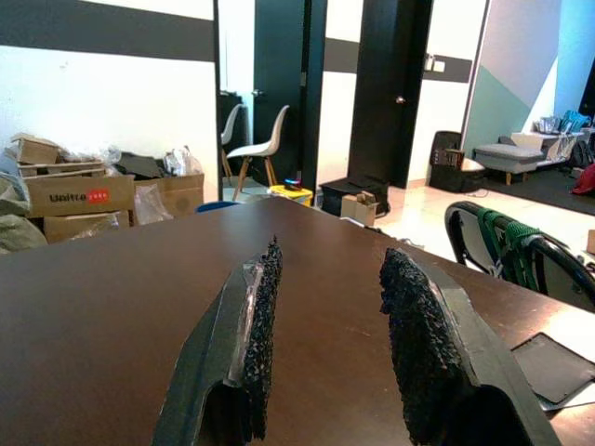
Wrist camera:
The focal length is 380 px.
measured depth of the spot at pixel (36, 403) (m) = 0.32
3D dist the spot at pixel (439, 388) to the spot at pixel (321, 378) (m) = 0.31
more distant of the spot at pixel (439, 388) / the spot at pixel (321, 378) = spot at pixel (321, 378)
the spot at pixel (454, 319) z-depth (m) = 0.08
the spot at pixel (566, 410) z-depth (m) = 0.36
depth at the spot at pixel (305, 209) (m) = 0.84
